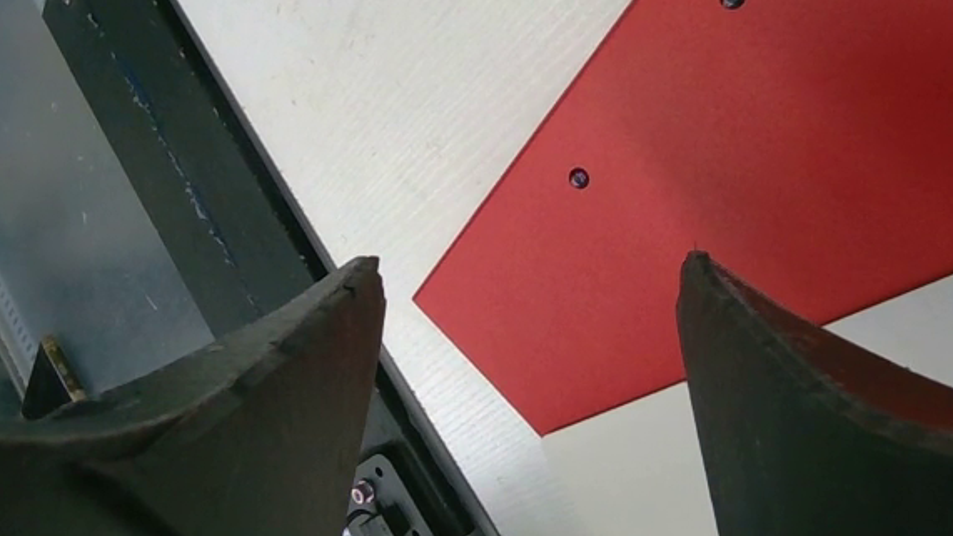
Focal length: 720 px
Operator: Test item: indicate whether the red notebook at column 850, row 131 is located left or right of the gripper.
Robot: Right.
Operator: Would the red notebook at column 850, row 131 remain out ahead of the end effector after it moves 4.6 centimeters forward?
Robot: Yep.
